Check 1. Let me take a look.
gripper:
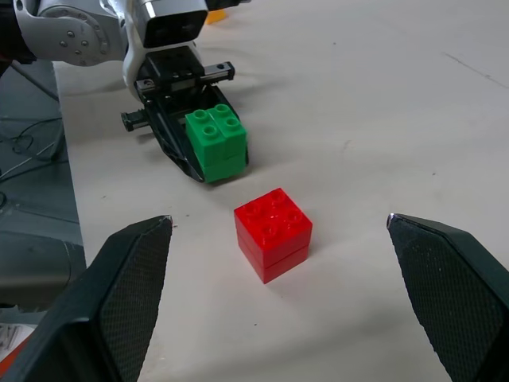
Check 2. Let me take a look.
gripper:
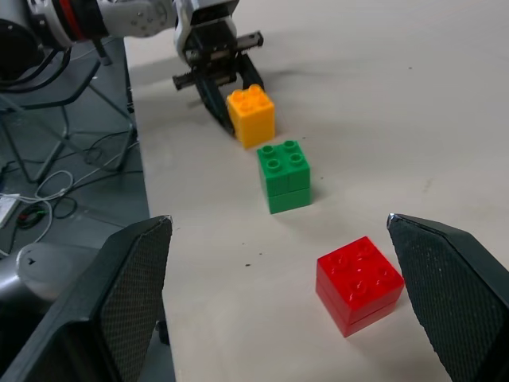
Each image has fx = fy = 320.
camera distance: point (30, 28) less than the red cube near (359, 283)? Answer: No
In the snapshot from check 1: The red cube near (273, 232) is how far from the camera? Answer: Roughly 15.6 cm
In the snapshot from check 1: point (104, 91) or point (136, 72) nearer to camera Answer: Point (136, 72)
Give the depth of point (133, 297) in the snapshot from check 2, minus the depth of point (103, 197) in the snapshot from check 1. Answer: -15.4 cm
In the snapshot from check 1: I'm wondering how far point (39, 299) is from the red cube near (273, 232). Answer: Roughly 39.9 cm
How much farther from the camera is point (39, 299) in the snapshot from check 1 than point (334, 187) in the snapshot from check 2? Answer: 17.0 cm
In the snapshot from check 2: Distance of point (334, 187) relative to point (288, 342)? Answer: Roughly 11.5 cm
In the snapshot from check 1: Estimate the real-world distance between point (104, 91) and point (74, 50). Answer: Roughly 6.1 cm
